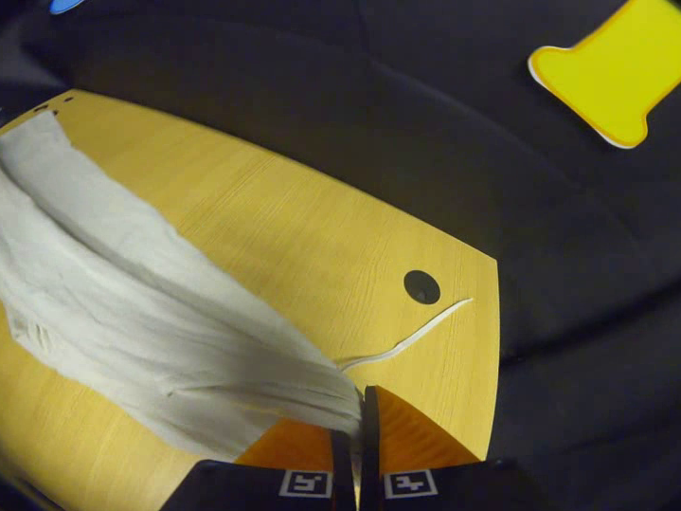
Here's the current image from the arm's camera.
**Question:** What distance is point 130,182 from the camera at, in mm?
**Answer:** It's 339 millimeters away.

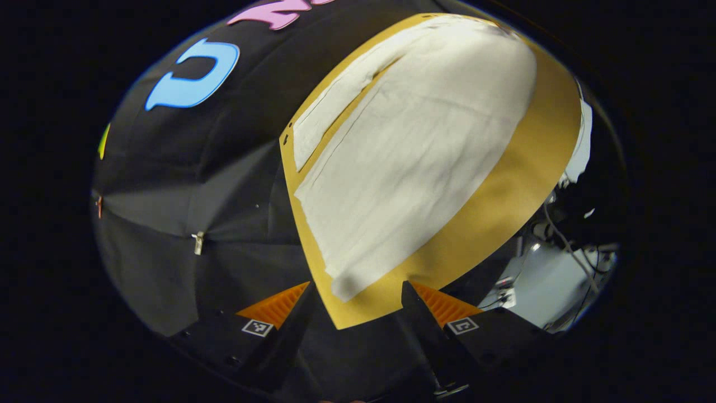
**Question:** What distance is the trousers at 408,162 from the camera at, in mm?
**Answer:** It's 200 millimeters away.

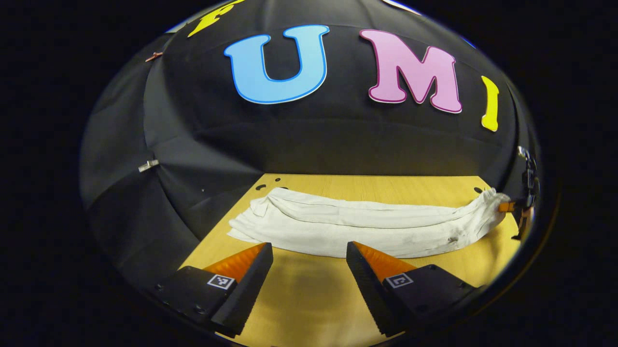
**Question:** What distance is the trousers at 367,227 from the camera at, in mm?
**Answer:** It's 356 millimeters away.

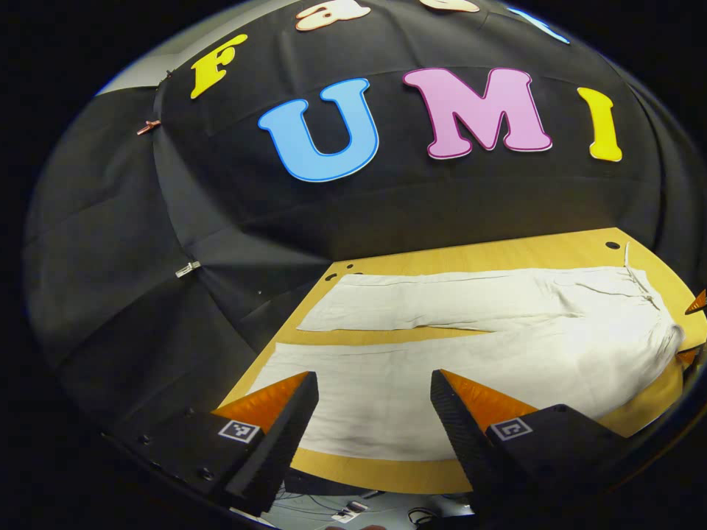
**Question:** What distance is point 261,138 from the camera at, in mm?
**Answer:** It's 556 millimeters away.

